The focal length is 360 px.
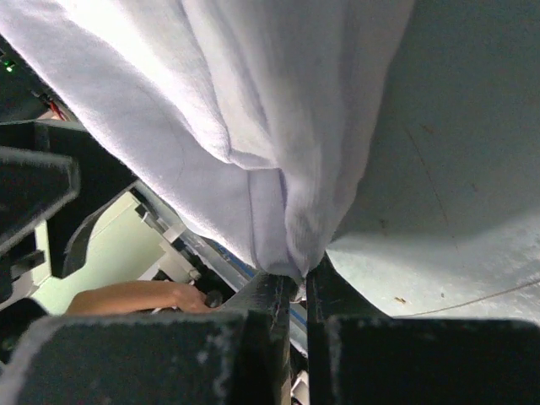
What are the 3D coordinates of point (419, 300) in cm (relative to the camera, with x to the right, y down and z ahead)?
(5.0, 3.3, 11.8)

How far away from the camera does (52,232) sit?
234mm

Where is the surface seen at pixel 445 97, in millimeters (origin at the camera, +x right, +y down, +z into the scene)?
(27, -16, 53)

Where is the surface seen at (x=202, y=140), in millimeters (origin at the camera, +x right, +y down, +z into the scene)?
(-17, -16, 93)

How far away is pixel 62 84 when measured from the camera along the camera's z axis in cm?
9.9

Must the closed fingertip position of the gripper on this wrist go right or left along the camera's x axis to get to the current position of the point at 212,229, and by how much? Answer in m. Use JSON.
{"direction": "left", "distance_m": 0.030}

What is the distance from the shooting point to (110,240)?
181.8cm

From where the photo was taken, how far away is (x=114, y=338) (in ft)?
0.113

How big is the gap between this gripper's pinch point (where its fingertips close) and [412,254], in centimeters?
5.8

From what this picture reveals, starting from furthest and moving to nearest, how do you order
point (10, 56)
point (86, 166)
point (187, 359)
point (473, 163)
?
1. point (10, 56)
2. point (86, 166)
3. point (473, 163)
4. point (187, 359)

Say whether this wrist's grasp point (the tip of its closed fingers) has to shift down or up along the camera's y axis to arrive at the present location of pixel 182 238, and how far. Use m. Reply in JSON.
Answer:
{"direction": "down", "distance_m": 0.061}

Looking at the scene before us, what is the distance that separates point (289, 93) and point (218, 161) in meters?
0.042

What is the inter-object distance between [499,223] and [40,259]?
26.8cm

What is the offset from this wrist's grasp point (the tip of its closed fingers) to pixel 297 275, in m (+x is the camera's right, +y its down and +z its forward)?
(-0.005, 0.003, -0.046)

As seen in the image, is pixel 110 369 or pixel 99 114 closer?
pixel 110 369

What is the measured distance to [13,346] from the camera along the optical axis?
0.771 ft

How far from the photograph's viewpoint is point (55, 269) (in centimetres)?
24.4

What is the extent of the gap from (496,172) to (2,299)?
260 millimetres

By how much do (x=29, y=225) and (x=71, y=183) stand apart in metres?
0.027

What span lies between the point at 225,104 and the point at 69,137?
0.552 ft

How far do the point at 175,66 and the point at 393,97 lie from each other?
4.5 centimetres

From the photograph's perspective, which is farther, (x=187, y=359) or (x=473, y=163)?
(x=473, y=163)

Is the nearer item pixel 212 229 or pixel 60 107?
pixel 212 229

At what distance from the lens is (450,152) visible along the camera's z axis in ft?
0.196

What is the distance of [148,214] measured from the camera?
853 millimetres

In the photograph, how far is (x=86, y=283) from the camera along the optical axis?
1866mm

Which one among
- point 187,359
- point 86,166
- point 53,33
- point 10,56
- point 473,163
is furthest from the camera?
point 10,56
